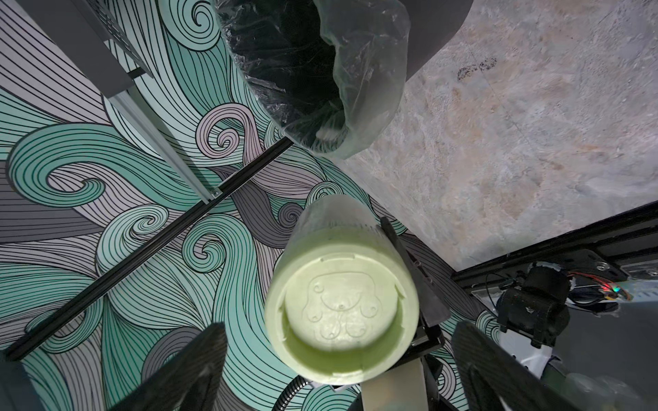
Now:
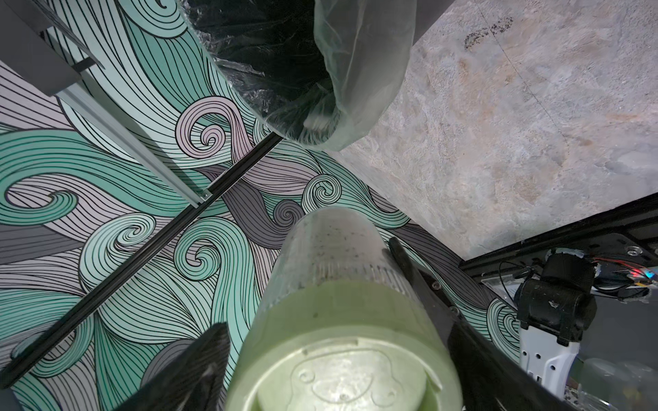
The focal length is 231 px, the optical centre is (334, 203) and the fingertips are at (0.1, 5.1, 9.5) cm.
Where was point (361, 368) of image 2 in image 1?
[354, 286]
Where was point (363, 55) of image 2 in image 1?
[367, 90]
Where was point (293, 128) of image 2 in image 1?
[307, 138]
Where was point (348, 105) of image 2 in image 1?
[354, 124]
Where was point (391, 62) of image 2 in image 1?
[389, 96]
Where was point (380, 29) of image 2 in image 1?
[381, 74]
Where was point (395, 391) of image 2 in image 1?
[376, 306]
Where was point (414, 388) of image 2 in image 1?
[389, 307]
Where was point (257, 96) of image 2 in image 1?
[278, 108]
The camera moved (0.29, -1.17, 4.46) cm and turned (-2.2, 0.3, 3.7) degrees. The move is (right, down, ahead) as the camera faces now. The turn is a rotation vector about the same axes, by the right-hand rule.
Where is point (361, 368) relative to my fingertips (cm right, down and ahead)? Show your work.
Same point in image 1: (354, 286)
Lens distortion: small
With the camera's turn undone = (354, 286) rotated by (2.2, -0.3, -3.7) degrees = (357, 275)
Parallax in y = 275 − 368 = -93 px
Pixels from centre = 275 − 203 = 72 px
Depth = (focal length × move down − pixels from centre × move ahead) ÷ parallax = (231 × (-1.17) − 72 × 4.46) ÷ (-93) = (-270.27 − 321.12) ÷ (-93) = -591.39 ÷ (-93) = 6.4 cm
Right of the camera ≈ 0.7 cm
Down from the camera ≈ 4.3 cm
From the fingertips = (right, down, depth) − fingertips = (0.7, 4.3, 6.4) − (0.1, 5.1, 9.5) = (0.6, -0.8, -3.1) cm
Between the fingers? no
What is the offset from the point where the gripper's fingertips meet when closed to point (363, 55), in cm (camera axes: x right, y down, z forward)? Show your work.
Same point in image 1: (367, 90)
Lens distortion: small
With the camera's turn undone = (367, 90) rotated by (2.2, -0.3, -3.7) degrees = (359, 77)
Parallax in y = 77 − 55 = 22 px
Pixels from centre = 77 − 203 = -126 px
Depth = (focal length × move down − pixels from centre × move ahead) ÷ parallax = (231 × (-1.17) − (-126) × 4.46) ÷ 22 = (-270.27 − (-561.96)) ÷ 22 = 291.69 ÷ 22 = 13.3 cm
Right of the camera ≈ 1.6 cm
Down from the camera ≈ -7.9 cm
From the fingertips = (right, down, depth) − fingertips = (1.6, -7.9, 13.3) − (0.1, 5.1, 9.5) = (1.5, -13.0, 3.8) cm
Between the fingers? no
